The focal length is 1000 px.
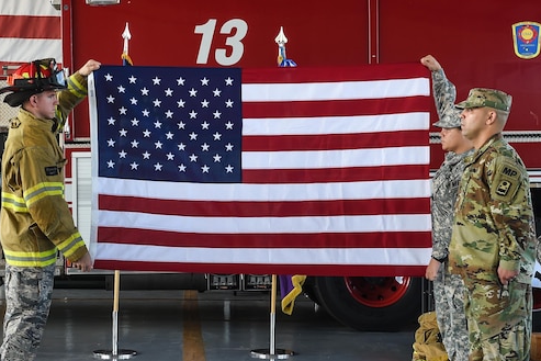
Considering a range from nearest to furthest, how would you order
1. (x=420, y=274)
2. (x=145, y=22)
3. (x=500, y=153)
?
(x=500, y=153)
(x=420, y=274)
(x=145, y=22)

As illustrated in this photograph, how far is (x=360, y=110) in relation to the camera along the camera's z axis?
7.44 meters

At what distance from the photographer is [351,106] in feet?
24.4

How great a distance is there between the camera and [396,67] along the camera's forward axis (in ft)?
24.2

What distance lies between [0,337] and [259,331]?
232 cm

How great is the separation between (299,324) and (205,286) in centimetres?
111

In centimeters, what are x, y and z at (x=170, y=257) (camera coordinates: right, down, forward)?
(-74, 57, 736)

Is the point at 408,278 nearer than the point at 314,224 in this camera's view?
No

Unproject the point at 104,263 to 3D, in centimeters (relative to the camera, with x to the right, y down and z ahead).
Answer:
(-120, 60, 723)

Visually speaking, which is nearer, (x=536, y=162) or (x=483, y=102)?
(x=483, y=102)

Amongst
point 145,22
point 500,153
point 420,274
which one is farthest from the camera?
point 145,22

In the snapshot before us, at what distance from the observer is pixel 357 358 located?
7.85 metres

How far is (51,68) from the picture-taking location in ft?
19.0

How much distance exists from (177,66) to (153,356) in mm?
2312

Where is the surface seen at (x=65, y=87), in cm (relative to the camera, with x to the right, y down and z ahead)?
(-122, -56, 595)

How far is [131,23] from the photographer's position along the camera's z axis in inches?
344

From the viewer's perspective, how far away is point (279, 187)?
24.5 feet

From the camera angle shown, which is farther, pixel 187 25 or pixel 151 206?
pixel 187 25

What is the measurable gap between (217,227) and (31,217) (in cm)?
195

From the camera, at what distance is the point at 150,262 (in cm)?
731

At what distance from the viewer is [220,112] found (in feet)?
24.6

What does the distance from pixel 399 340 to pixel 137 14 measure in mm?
3648

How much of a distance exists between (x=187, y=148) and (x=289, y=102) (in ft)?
2.73
